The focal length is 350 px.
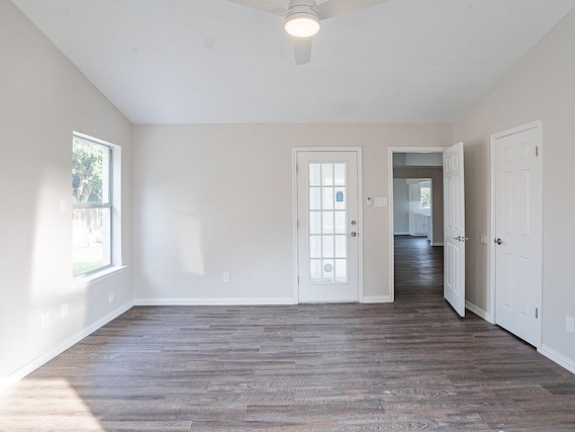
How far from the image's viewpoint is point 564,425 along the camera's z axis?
2.00m

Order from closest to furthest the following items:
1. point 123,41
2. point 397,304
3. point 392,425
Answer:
point 392,425, point 123,41, point 397,304

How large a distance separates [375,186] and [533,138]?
1873 mm

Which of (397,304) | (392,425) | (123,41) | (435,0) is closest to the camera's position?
(392,425)

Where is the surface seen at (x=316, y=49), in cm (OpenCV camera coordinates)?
(28, -155, 321)

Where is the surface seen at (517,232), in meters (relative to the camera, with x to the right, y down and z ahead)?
(2.30, 0.16, 3.36)

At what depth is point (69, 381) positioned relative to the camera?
8.97ft

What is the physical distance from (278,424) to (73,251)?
2.81m

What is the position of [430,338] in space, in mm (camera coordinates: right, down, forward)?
(1424, 1211, 3381)

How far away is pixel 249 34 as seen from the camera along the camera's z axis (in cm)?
305

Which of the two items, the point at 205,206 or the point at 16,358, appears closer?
the point at 16,358

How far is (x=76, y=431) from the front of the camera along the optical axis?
2.12 metres

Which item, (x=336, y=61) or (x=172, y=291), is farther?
(x=172, y=291)

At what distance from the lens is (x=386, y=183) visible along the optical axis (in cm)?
461

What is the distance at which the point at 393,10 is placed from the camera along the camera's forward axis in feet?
8.96

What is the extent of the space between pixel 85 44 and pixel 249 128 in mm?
1982

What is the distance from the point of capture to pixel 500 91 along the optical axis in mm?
3566

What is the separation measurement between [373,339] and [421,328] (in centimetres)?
65

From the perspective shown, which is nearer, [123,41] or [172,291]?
[123,41]

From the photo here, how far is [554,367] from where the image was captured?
107 inches

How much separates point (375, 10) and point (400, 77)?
1.05 metres

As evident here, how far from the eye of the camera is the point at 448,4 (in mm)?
2662

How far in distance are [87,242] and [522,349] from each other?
4572mm
